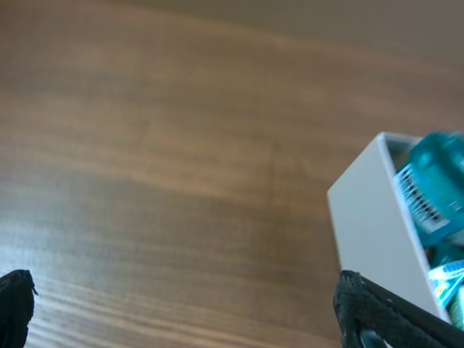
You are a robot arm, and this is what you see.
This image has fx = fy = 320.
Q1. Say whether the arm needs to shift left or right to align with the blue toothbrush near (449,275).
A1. right

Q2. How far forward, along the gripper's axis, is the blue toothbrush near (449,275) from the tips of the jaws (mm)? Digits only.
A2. 143

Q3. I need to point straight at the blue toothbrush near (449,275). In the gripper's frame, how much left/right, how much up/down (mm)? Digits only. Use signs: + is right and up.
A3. (239, -134)

